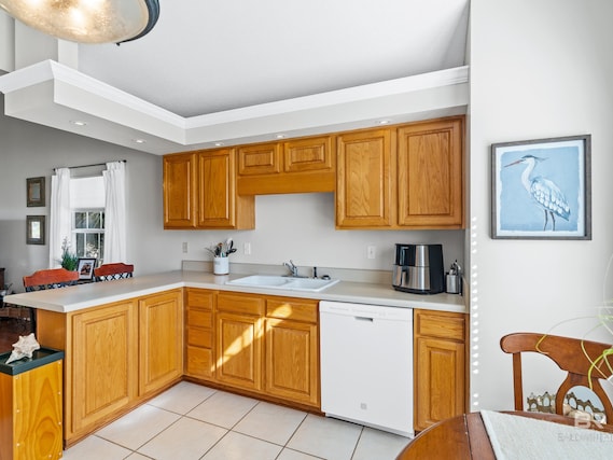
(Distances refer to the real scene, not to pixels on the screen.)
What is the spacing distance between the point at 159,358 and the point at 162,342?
0.42ft

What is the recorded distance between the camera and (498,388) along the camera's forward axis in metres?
1.88

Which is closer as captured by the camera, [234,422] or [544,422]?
[544,422]

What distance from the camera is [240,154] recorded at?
3110mm

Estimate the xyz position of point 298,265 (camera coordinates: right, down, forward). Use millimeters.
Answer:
(-72, 340, 3201)

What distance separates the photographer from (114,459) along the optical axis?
78.9 inches

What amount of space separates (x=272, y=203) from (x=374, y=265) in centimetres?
118

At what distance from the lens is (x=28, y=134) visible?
499 cm

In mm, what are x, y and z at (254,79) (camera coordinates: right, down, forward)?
(-400, -1167, 2576)

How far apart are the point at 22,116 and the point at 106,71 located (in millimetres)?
648

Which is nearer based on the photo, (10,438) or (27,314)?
(10,438)

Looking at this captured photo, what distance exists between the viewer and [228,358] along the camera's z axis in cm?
278

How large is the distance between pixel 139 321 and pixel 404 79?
2637 millimetres

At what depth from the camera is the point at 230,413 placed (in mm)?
2537

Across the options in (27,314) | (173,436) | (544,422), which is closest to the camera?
(544,422)

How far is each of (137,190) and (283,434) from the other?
3.15m

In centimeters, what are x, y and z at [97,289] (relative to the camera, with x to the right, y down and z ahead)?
(-162, 46, 257)

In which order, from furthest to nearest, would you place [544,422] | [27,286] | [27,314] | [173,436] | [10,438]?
[27,314]
[27,286]
[173,436]
[10,438]
[544,422]

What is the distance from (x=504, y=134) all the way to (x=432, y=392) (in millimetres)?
1626

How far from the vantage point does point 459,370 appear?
82.1 inches

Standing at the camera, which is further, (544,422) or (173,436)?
(173,436)

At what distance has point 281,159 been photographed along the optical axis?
2.92 meters

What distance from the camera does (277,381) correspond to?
259 centimetres
